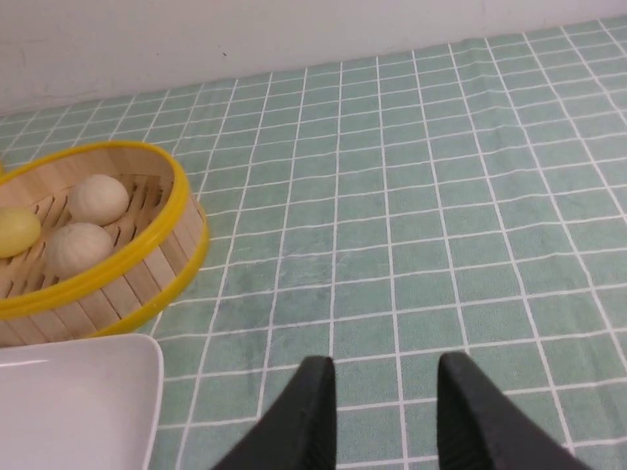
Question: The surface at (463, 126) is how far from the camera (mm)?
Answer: Approx. 615 mm.

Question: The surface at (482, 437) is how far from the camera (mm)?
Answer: Approx. 82 mm.

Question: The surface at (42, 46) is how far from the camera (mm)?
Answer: Approx. 836 mm.

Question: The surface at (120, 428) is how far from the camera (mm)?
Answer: Approx. 411 mm.

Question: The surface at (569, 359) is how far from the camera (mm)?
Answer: Approx. 373 mm.

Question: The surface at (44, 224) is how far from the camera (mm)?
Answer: Approx. 587 mm.

